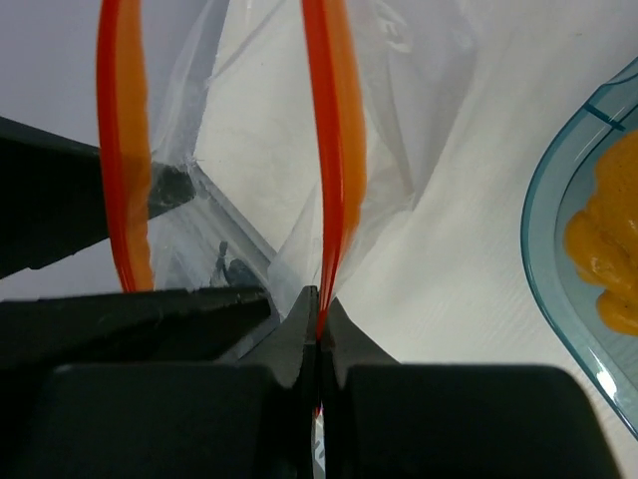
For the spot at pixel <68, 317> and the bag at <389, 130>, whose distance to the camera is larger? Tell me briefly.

That's the bag at <389, 130>.

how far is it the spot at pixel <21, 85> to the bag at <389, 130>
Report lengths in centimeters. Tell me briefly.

They're about 43.7 centimeters apart.

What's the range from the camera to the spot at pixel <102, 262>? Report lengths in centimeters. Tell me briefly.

It's about 63.7 centimeters away.

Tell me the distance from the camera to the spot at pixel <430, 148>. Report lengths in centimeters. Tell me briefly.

The depth is 30.9 centimeters.

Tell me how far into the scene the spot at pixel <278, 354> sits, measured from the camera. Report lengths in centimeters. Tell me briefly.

The camera is 8.2 centimeters from the spot at pixel <278, 354>.

